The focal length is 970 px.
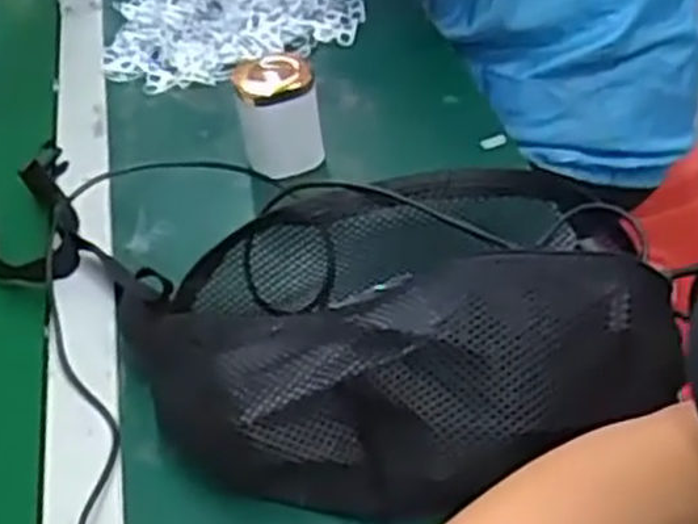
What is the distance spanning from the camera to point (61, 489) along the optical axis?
1.683 ft

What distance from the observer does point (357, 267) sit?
53.8 cm

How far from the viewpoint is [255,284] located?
1.791 ft

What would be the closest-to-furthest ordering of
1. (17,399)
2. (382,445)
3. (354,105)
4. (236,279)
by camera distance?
(382,445)
(236,279)
(354,105)
(17,399)

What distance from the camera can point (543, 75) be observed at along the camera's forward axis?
932 mm

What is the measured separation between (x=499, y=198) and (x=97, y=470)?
0.27 meters

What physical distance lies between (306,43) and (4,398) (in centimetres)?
43.4

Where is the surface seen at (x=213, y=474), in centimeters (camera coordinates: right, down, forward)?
(-7.1, 11.1, 50.5)

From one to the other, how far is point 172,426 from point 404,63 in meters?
0.42

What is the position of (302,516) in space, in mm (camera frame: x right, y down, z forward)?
(-23, 128, 485)

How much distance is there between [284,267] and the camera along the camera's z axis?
54.0cm

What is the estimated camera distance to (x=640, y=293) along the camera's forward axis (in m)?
0.49

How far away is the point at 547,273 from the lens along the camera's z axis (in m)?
0.47

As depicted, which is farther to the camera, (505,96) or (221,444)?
(505,96)

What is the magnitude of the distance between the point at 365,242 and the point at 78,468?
0.645 ft

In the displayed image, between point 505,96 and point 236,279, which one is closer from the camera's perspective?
point 236,279

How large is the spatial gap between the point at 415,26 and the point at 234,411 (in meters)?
0.51

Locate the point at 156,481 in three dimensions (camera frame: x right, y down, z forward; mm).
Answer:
(-101, 116, 508)

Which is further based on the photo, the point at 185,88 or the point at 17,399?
the point at 17,399

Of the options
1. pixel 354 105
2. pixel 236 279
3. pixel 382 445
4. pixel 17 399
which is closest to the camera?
pixel 382 445

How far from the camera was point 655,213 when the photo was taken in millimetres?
1133

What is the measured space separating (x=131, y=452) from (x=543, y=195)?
271 mm

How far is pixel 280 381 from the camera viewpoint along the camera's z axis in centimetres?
47.3
